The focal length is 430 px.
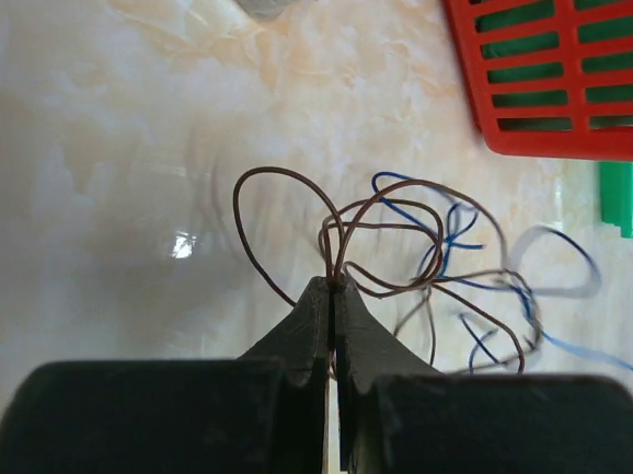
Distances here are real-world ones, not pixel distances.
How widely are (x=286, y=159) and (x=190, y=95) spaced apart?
0.045 meters

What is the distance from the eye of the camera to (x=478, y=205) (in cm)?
27.7

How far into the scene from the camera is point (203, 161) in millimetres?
150

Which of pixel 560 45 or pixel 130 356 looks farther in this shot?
pixel 560 45

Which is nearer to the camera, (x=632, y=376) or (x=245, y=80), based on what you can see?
(x=245, y=80)

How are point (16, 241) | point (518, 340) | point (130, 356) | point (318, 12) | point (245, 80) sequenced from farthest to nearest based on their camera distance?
1. point (518, 340)
2. point (318, 12)
3. point (245, 80)
4. point (130, 356)
5. point (16, 241)

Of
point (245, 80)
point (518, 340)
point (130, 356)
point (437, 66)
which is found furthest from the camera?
point (518, 340)

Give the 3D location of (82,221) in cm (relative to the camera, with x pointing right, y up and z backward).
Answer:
(-6.9, 0.5, -12.7)

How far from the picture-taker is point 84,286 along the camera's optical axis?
0.420 feet

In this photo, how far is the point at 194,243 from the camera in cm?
15.0

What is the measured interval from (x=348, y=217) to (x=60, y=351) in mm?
123

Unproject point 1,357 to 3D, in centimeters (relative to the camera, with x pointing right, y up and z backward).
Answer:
(-8.4, -3.2, -11.6)

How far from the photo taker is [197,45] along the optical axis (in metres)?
0.146

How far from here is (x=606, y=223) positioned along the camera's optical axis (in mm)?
470

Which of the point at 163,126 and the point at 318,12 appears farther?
the point at 318,12

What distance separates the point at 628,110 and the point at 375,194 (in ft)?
0.409

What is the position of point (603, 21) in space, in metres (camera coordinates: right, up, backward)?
(0.127, 0.096, -0.182)

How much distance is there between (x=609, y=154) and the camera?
21.0 centimetres

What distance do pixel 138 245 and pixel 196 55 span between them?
0.067 meters

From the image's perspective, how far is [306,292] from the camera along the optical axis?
0.127m

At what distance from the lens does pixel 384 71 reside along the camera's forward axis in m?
0.210

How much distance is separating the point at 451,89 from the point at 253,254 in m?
0.163

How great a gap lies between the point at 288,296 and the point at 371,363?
106mm
